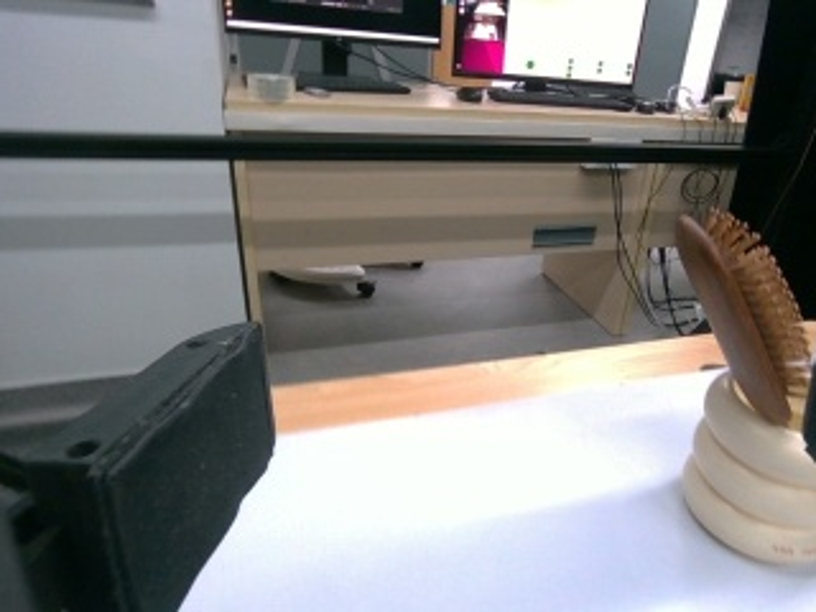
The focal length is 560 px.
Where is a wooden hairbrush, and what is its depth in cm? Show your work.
Location: (733, 269)
Edges: (715, 330), (792, 296)
Apparent size = √((792 − 715)² + (330 − 296)²) = 84 px
Actual size ≈ 4.3 cm
Distance = focal length × actual size ÷ apparent size = 560 × 4.3 ÷ 84 = 28.7 cm
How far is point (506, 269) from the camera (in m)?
2.364
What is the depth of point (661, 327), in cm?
196.3
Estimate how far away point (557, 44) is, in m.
1.716
